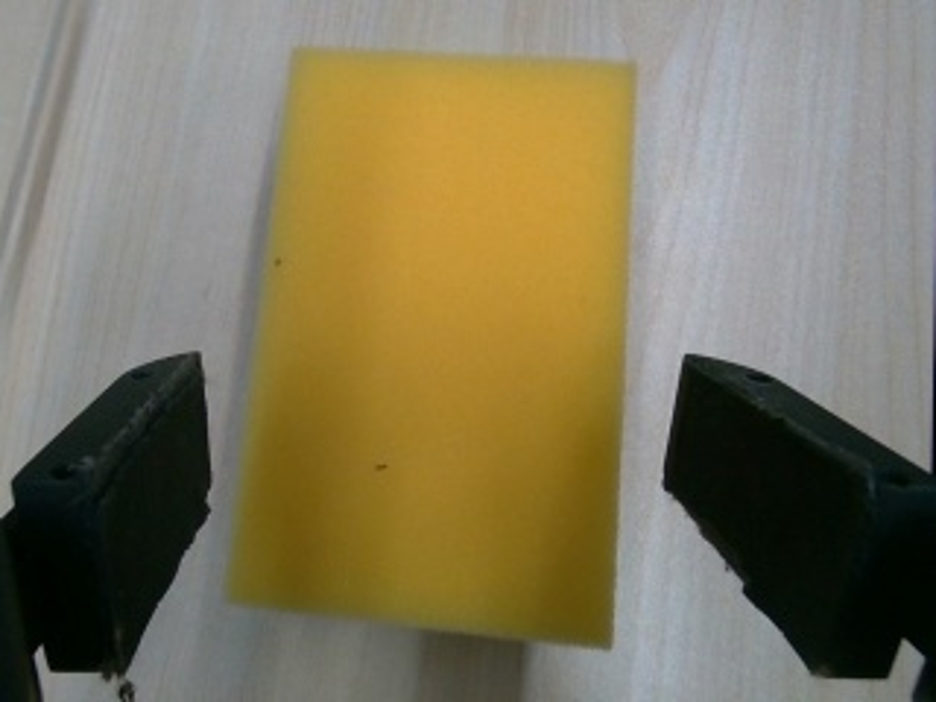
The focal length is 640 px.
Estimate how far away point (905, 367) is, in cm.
14.7
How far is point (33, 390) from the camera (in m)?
0.157
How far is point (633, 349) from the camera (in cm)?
15.2
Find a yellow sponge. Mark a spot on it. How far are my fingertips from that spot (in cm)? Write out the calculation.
Where the fingertips would meet: pixel (437, 393), depth ≈ 11.4 cm
Yellow sponge: pixel (437, 337), depth ≈ 11.9 cm
Ahead = object depth - fingertip depth = 11.9 - 11.4 = 0.5 cm
Right of the fingertips ≈ 0.0 cm
Down from the fingertips ≈ -1.0 cm
Straight-line distance = √(ahead² + right² + down²) = √(0.5² + 0.0² + (-1.0)²) = 1.1 cm
